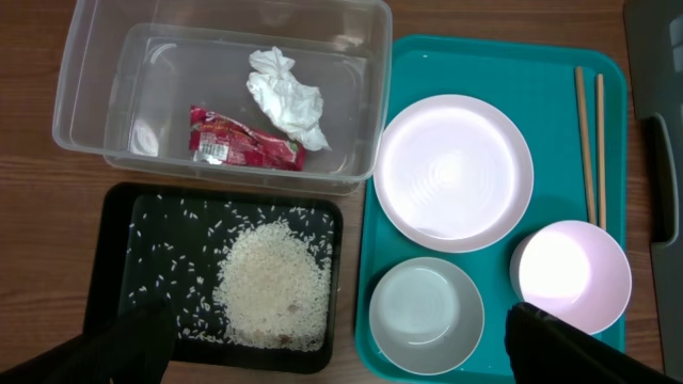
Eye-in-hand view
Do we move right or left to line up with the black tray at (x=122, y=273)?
Left.
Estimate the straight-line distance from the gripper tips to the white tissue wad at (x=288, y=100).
32.4 centimetres.
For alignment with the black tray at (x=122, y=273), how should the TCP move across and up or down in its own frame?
26.2 centimetres left / 19.3 centimetres down.
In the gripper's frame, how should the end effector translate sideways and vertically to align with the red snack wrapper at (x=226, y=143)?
13.2 centimetres left / 5.0 centimetres down.
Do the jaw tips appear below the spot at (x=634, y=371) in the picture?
No.
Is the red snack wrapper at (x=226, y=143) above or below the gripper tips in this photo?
Above.
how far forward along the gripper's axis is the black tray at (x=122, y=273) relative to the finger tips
25.4 centimetres.
